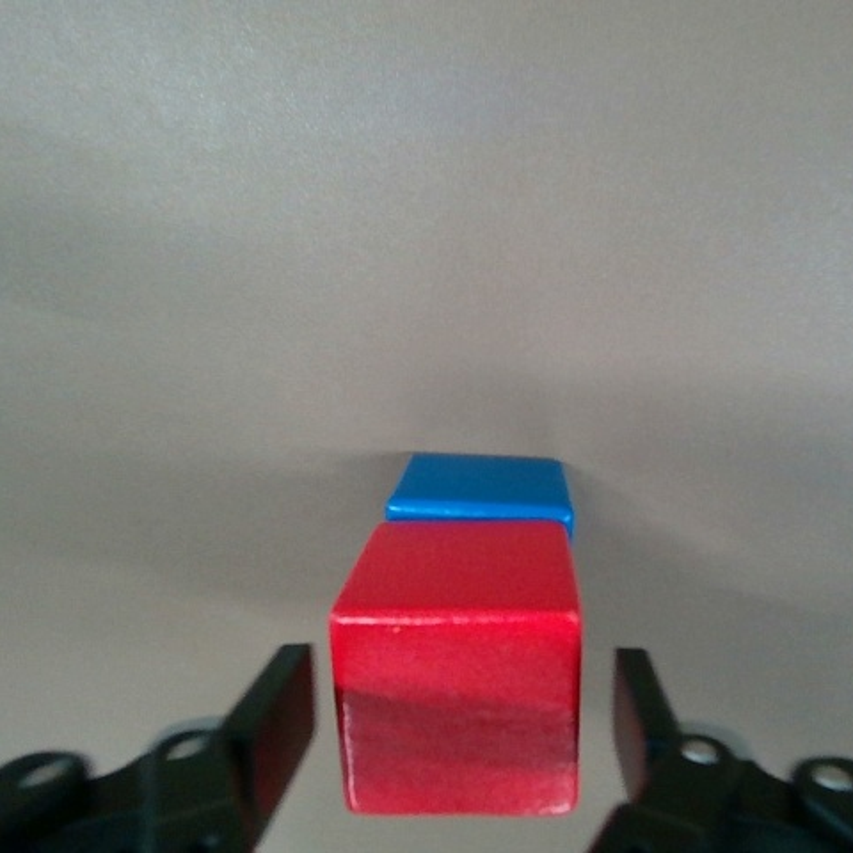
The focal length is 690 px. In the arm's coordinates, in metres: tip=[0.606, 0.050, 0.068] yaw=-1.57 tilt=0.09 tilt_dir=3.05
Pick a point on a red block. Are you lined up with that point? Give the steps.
Red block: pixel (457, 683)
Going straight down, the gripper lands at: (469, 679)
Gap right in the image ~ 0.000 m
Gap up in the image ~ 0.014 m
Image right, in the arm's axes = (cos(yaw), sin(yaw)) = (cos(-1.57), sin(-1.57)) = (0.001, -1.000)
Image up, in the arm's axes = (-sin(yaw), cos(yaw)) = (1.000, 0.001)
Move = gap right * image right + gap up * image up = 0.000 * (0.001, -1.000) + 0.014 * (1.000, 0.001) = (0.014, 0.000) m
Target = tip + move = (0.606, 0.050) + (0.014, 0.000) = (0.620, 0.050) m
Length of the move = sqrt(0.014**2 + 0.000**2) = 0.014 m
Lined up (within 0.02 m)? 0.014 < 0.02, so yes
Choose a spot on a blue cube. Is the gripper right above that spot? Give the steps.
Blue cube: pixel (482, 489)
Going straight down, the gripper lands at: (469, 679)
Gap right in the image ~ 0.003 m
Gap up in the image ~ 0.035 m
Image right, in the arm's axes = (cos(yaw), sin(yaw)) = (cos(-1.57), sin(-1.57)) = (0.001, -1.000)
Image up, in the arm's axes = (-sin(yaw), cos(yaw)) = (1.000, 0.001)
Move = gap right * image right + gap up * image up = 0.003 * (0.001, -1.000) + 0.035 * (1.000, 0.001) = (0.035, -0.003) m
Target = tip + move = (0.606, 0.050) + (0.035, -0.003) = (0.641, 0.047) m
Length of the move = sqrt(0.035**2 + (-0.003)**2) = 0.035 m
Lined up (within 0.02 m)? 0.035 >= 0.02, so no
